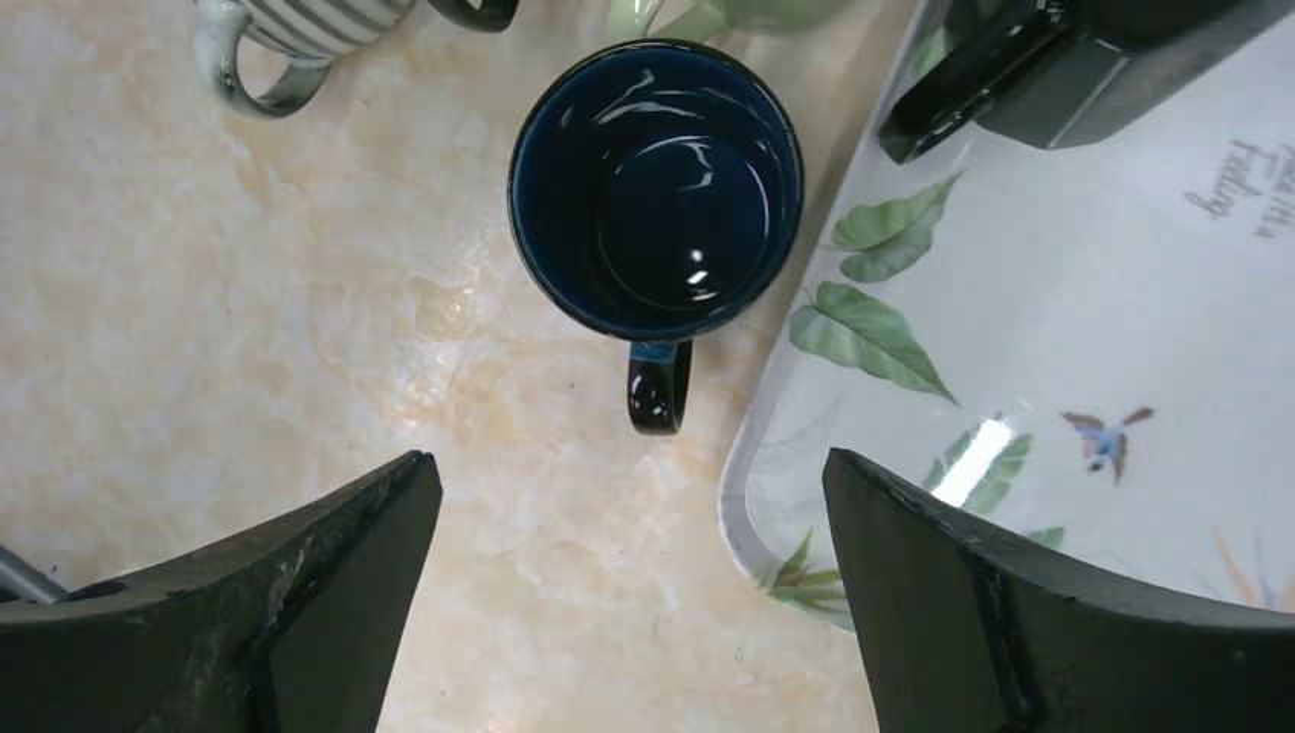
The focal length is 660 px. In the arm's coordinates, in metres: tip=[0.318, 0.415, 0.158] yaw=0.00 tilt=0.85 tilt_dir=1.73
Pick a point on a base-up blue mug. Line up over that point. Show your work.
Base-up blue mug: at (654, 174)
Spot straight below the gripper: (669, 427)
Error right in the image ≈ -0.014 m
Error up in the image ≈ 0.095 m
Image right, in the arm's axes = (cos(yaw), sin(yaw)) = (cos(0.00), sin(0.00)) = (1.000, 0.000)
Image up, in the arm's axes = (-sin(yaw), cos(yaw)) = (0.000, 1.000)
Move = error right * image right + error up * image up = -0.014 * (1.000, 0.000) + 0.095 * (0.000, 1.000) = (-0.014, 0.095) m
Target = tip + move = (0.318, 0.415) + (-0.014, 0.095) = (0.304, 0.510) m
Length of the move = sqrt((-0.014)^2 + 0.095^2) = 0.096 m
Lined up to begin with (within 0.02 m)? 0.096 >= 0.02, so no
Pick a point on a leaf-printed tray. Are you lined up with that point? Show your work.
Leaf-printed tray: at (1036, 347)
Spot straight below the gripper: (669, 427)
Error right in the image ≈ 0.134 m
Error up in the image ≈ 0.026 m
Image right, in the arm's axes = (cos(yaw), sin(yaw)) = (cos(0.00), sin(0.00)) = (1.000, 0.000)
Image up, in the arm's axes = (-sin(yaw), cos(yaw)) = (0.000, 1.000)
Move = error right * image right + error up * image up = 0.134 * (1.000, 0.000) + 0.026 * (0.000, 1.000) = (0.134, 0.026) m
Target = tip + move = (0.318, 0.415) + (0.134, 0.026) = (0.452, 0.441) m
Length of the move = sqrt(0.134^2 + 0.026^2) = 0.136 m
Lined up (within 0.02 m)? 0.136 >= 0.02, so no
